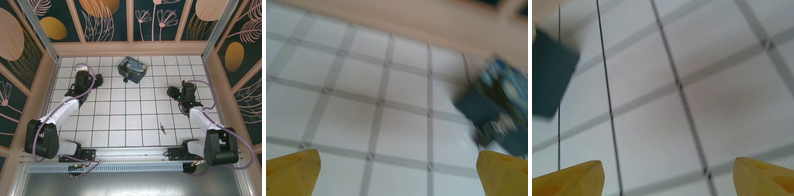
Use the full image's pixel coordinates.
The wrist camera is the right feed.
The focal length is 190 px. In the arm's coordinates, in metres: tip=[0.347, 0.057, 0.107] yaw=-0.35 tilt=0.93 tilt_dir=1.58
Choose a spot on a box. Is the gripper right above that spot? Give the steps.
Box: pixel (541, 75)
Spot straight below the gripper: (713, 170)
Offset right in the image ~ -0.221 m
Offset up in the image ~ 0.132 m
Image right, in the arm's axes = (cos(yaw), sin(yaw)) = (cos(-0.35), sin(-0.35)) = (0.939, -0.343)
Image up, in the arm's axes = (-sin(yaw), cos(yaw)) = (0.343, 0.939)
Move = offset right * image right + offset up * image up = -0.221 * (0.939, -0.343) + 0.132 * (0.343, 0.939) = (-0.162, 0.200) m
Target = tip + move = (0.347, 0.057) + (-0.162, 0.200) = (0.185, 0.257) m
Length of the move = sqrt((-0.162)**2 + 0.200**2) = 0.257 m
Lined up (within 0.02 m)? 0.257 >= 0.02, so no
